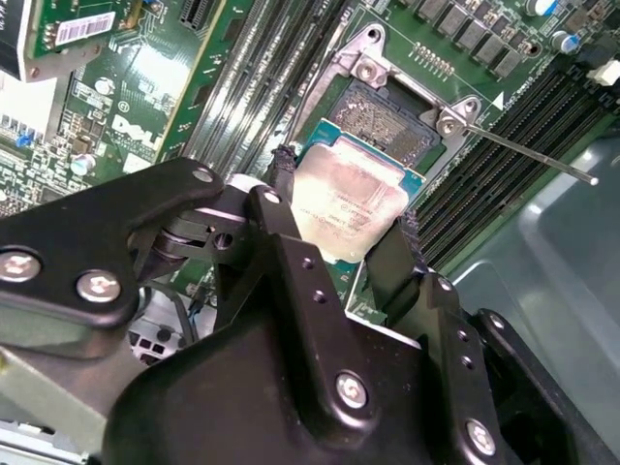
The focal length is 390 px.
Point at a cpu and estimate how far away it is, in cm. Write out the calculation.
Position in the image: (351, 194)
Edges: (296, 170), (387, 226)
Apparent span = sqrt((387 - 296)^2 + (226 - 170)^2) = 107 px
Real span: about 4.1 cm
Distance from the camera = focal length * real span / apparent span = 390 * 4.1 / 107 = 14.9 cm
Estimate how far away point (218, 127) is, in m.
0.183
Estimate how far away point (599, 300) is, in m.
0.152
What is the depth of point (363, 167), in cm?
13.7
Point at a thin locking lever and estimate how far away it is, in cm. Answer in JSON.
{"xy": [528, 154], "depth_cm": 14.0}
